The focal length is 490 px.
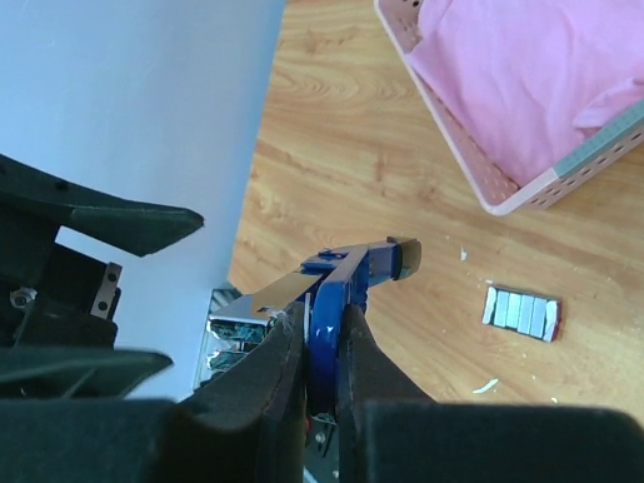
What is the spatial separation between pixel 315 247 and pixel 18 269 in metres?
0.469

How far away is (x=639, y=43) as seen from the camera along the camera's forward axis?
33.3 cm

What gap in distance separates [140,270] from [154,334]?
0.135 m

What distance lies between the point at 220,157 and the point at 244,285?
23.2 cm

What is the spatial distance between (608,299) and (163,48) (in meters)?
0.700

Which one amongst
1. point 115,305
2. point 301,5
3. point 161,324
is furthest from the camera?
point 161,324

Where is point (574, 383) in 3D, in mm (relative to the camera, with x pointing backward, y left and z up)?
(-414, -223, -125)

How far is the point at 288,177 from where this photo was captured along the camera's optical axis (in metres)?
0.783

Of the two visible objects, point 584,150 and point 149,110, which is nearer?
point 584,150

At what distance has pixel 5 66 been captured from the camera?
66.4 cm

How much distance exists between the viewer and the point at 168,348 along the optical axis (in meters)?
0.944

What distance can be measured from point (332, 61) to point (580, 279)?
0.468 metres

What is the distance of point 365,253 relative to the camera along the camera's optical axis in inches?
8.36

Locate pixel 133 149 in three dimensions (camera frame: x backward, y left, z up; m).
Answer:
(-0.786, 0.298, 0.145)

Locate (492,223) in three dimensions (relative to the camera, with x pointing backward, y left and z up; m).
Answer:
(-0.488, -0.174, 0.019)

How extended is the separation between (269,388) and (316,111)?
0.688 meters

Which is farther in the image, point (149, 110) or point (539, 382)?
point (149, 110)

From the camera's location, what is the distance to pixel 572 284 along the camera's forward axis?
1.381 ft

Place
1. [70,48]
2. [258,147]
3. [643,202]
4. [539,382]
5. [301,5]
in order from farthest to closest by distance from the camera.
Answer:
[258,147] → [301,5] → [70,48] → [539,382] → [643,202]

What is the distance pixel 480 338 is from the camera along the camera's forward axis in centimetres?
49.1

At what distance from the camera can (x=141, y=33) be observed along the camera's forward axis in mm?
740

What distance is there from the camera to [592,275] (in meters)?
0.408

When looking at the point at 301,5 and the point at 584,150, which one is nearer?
the point at 584,150
